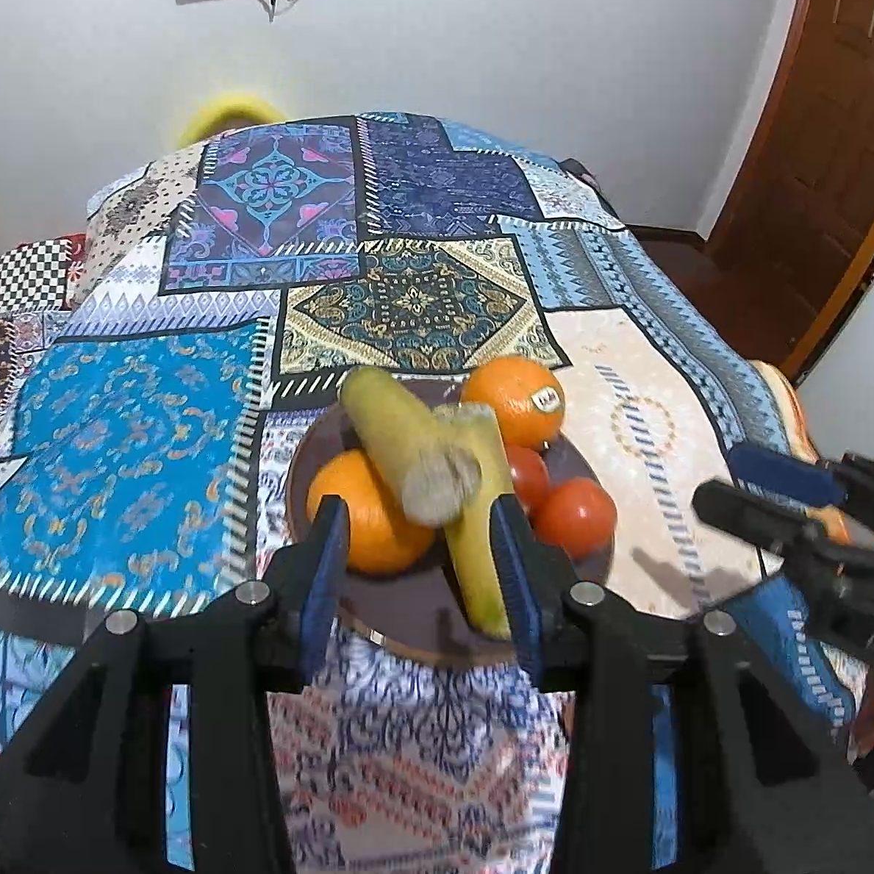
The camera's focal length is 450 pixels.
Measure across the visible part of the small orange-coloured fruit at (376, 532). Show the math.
Actual size ~ 6.3 cm
Opposite edges: (321, 468), (407, 567)
Size in pixels = sqrt((407 - 321)**2 + (567 - 468)**2) = 131 px
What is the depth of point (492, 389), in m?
0.27
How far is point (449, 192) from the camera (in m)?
0.49
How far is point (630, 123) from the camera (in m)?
1.38
